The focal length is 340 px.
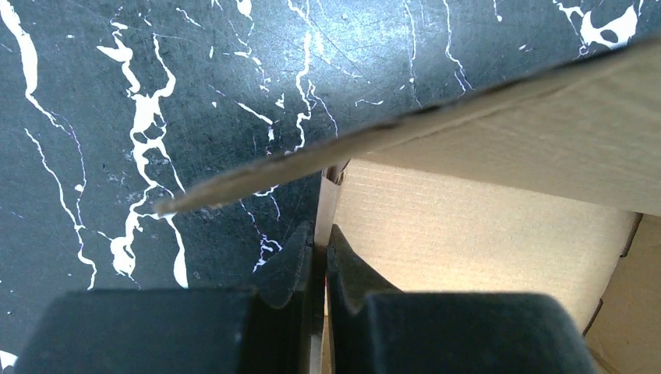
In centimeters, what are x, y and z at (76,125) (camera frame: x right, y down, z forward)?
(-11.0, -2.9, 14.8)

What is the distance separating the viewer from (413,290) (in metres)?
0.19

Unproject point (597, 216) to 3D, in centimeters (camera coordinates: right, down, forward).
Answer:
(15.0, 1.5, 18.3)

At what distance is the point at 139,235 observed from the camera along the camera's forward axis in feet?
0.54

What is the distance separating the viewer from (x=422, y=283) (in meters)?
0.18

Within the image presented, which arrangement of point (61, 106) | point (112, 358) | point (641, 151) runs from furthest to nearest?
point (641, 151) → point (61, 106) → point (112, 358)

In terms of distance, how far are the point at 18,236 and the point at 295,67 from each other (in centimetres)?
15.4

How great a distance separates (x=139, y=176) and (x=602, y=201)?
0.24 m

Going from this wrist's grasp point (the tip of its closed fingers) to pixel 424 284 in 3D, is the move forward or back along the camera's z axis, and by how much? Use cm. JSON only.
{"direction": "forward", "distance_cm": 3.4}

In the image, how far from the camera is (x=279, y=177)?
16.1 centimetres

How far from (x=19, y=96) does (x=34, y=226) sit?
0.06m

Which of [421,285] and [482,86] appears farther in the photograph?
[421,285]

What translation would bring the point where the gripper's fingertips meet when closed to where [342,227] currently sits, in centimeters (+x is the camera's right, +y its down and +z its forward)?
(1.2, 0.1, 2.2)

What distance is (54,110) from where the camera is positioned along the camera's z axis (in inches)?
5.72

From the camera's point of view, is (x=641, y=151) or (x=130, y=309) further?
(x=641, y=151)

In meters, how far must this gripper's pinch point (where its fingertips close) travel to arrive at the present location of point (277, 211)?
0.03

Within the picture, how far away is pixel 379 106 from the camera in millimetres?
157

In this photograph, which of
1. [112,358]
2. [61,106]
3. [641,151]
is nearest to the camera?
[112,358]

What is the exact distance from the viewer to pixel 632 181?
7.01 inches

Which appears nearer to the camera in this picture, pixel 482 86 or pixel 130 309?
pixel 130 309

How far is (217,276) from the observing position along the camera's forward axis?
173 millimetres

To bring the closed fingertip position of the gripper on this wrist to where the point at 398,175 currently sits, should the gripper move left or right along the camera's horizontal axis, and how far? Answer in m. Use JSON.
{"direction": "right", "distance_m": 0.039}

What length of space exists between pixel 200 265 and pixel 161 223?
0.03 metres

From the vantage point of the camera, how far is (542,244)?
0.602 feet

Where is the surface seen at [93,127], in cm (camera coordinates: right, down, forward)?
(-10.3, -2.8, 14.9)

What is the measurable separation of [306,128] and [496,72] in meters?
0.09

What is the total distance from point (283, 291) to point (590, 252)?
19.5cm
